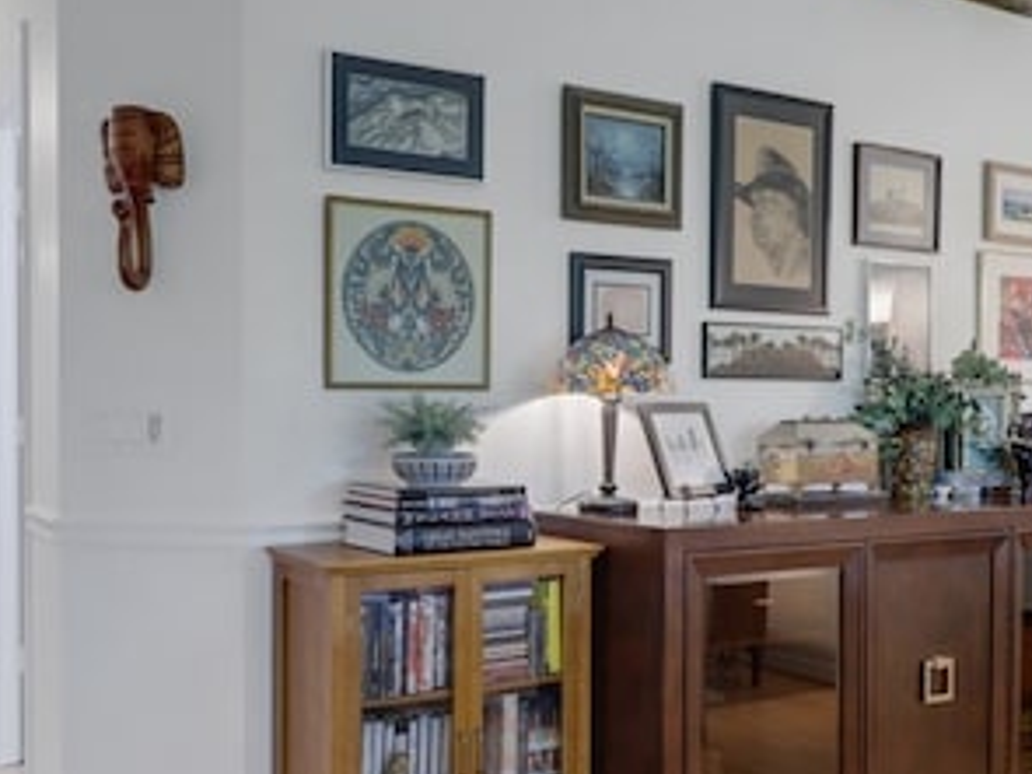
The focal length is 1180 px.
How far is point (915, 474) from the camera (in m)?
3.043
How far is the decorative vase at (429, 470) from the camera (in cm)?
250.3
